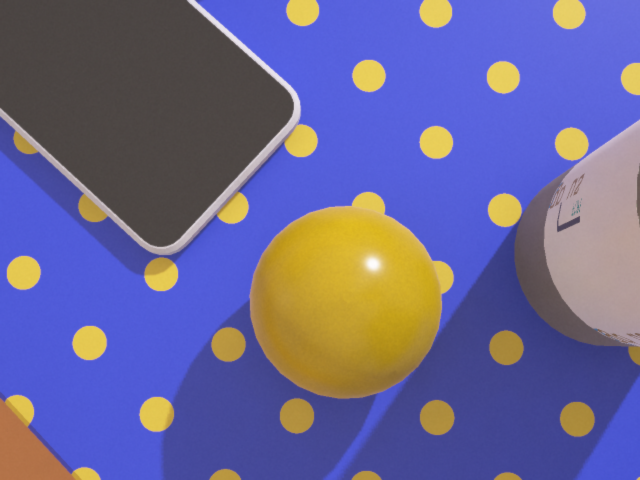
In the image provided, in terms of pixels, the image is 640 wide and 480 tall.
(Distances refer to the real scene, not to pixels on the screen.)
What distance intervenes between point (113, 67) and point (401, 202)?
0.105 metres

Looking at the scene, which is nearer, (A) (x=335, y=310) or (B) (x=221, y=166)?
(A) (x=335, y=310)

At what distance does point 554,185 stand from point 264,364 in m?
0.108

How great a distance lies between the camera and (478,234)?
11.69 inches

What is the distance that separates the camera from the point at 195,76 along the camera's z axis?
294mm

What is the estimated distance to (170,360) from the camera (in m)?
0.292

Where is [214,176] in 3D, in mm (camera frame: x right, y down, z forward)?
(-34, -21, 291)

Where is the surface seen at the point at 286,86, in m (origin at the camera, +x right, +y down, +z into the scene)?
(-0.011, -0.051, 0.294)

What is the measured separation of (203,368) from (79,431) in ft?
0.147

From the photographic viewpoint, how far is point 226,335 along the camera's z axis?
293 millimetres

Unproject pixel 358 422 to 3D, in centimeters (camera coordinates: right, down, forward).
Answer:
(1.2, 5.9, 29.0)

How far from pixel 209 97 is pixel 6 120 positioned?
0.067 metres

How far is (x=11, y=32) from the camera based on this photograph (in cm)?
29.6

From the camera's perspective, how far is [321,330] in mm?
239

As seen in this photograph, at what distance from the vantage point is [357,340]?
239 mm

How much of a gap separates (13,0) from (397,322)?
169mm

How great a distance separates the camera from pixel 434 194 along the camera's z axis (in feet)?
0.979

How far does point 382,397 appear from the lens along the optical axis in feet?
0.954

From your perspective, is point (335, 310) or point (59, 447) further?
point (59, 447)

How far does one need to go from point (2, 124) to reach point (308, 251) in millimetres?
125
